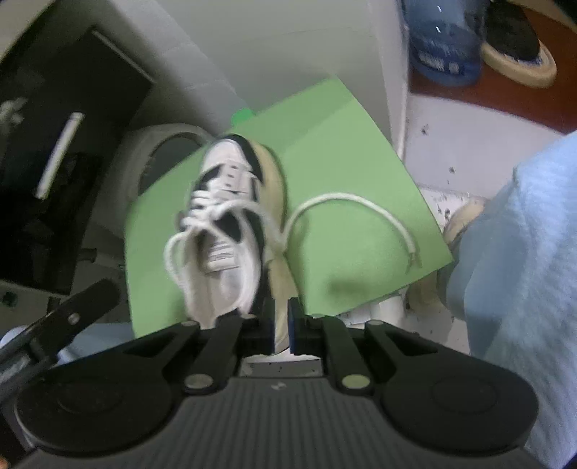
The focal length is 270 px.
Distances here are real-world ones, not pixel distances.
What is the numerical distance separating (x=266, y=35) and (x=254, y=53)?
4.8 centimetres

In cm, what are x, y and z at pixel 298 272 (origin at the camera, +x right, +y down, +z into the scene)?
(2.3, 3.5, 29.3)

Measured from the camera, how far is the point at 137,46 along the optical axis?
13.82 inches

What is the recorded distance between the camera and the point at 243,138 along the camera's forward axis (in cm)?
29.8

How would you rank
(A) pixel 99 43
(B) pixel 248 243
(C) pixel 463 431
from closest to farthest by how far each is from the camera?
(C) pixel 463 431, (B) pixel 248 243, (A) pixel 99 43

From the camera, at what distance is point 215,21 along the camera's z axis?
287 millimetres

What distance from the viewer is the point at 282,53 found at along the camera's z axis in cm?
33.2

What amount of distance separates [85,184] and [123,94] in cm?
18.2

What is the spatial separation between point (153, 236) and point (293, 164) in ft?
0.83

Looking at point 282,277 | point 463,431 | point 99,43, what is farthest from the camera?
point 99,43

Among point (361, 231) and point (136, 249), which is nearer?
point (361, 231)

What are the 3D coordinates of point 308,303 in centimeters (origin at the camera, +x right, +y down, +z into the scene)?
(3.2, 6.8, 27.9)

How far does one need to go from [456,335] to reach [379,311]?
362 mm

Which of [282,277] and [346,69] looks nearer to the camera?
[282,277]

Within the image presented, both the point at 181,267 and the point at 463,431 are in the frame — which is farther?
the point at 181,267

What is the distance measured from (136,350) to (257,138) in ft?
1.16

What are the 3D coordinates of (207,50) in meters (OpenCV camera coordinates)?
(-0.117, -0.317, 0.355)

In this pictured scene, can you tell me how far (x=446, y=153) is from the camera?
22.12 inches

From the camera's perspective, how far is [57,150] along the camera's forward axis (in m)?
0.29

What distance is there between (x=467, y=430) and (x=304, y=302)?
0.821ft

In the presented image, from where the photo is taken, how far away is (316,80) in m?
0.37

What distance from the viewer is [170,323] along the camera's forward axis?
35.0 cm

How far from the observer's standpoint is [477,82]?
0.56m
